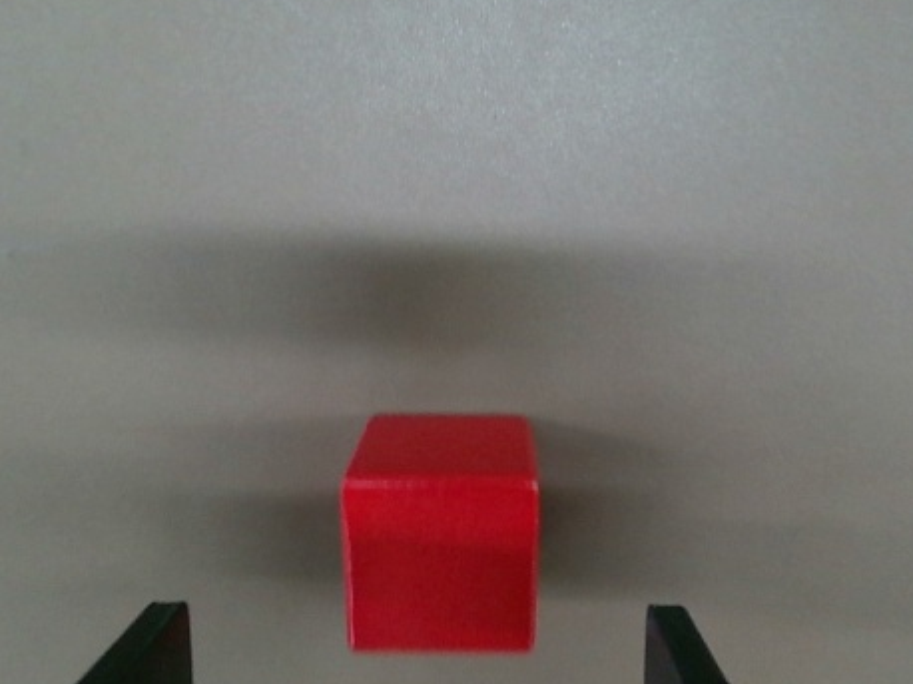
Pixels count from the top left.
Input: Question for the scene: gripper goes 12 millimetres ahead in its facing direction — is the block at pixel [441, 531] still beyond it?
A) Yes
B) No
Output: A
